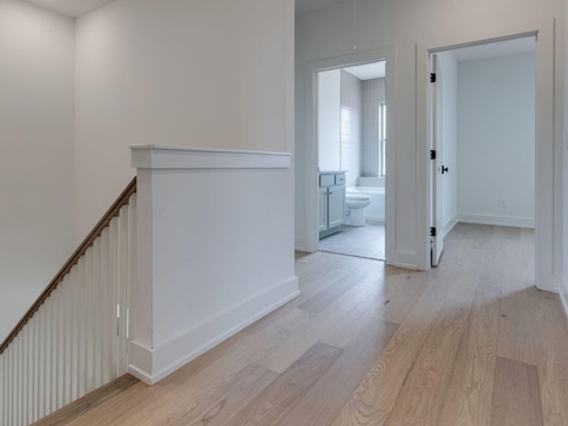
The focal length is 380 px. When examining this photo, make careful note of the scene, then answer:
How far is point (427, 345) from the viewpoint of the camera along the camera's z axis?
197cm

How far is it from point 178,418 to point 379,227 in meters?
5.05

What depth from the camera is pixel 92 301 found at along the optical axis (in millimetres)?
1903

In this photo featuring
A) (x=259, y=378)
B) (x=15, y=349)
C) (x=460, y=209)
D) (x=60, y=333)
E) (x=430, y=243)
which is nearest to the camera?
(x=259, y=378)

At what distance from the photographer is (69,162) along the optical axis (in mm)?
4042

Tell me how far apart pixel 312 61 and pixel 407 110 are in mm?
1166

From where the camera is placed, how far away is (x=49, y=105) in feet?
12.6

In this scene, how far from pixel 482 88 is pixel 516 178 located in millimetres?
1456

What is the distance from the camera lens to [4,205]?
3.54 metres

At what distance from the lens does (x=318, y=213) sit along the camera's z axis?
174 inches

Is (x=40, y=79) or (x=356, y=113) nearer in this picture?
(x=40, y=79)

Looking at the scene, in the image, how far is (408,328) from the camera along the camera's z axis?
2184mm

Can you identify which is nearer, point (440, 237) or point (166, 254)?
point (166, 254)

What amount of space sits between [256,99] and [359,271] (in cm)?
172

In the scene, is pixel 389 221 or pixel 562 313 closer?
pixel 562 313

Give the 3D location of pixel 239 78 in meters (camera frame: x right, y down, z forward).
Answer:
(-0.33, -1.01, 2.80)

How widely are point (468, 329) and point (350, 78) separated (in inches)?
225

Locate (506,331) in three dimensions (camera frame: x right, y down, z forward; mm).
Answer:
(1240, 663, 2153)

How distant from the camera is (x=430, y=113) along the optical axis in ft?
10.8

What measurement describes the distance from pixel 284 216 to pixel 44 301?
157cm

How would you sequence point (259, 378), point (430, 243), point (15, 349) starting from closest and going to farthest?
point (259, 378), point (15, 349), point (430, 243)

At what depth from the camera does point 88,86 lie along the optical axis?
12.9 ft

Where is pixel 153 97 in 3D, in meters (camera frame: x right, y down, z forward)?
(-1.20, -1.05, 3.39)
